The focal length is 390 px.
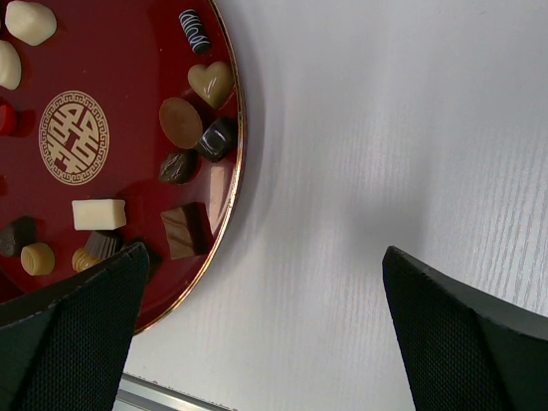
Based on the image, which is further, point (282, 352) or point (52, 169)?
point (52, 169)

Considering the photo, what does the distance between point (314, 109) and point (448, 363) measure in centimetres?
16.5

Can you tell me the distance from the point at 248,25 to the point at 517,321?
219 mm

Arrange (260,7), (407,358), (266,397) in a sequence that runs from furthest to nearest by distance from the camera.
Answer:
(266,397)
(260,7)
(407,358)

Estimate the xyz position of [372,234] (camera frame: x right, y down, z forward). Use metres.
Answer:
(0.056, 0.017, 0.224)

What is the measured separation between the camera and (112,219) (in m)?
0.263

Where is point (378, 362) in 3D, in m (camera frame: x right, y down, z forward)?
(0.062, 0.093, 0.228)

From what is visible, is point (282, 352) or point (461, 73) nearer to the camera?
point (461, 73)

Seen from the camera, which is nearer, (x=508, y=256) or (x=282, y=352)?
(x=508, y=256)

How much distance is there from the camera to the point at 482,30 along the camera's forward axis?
0.196m

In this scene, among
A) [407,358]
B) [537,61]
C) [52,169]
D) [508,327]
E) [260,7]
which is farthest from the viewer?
[52,169]

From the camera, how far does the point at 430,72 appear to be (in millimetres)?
206

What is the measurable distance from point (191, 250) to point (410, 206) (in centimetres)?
13.3

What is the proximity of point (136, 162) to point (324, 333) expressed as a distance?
0.170m

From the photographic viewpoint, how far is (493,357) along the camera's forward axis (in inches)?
2.99

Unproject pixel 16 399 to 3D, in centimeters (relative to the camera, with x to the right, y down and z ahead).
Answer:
(-4.9, 3.7, 7.3)

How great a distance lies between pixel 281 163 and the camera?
239 mm

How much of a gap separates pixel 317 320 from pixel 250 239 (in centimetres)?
6.6

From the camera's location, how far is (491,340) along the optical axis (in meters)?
0.077

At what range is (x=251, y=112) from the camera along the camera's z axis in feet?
0.796

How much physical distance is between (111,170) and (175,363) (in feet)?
0.481

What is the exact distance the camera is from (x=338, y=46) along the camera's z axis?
0.221 metres

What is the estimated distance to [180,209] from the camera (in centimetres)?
24.6
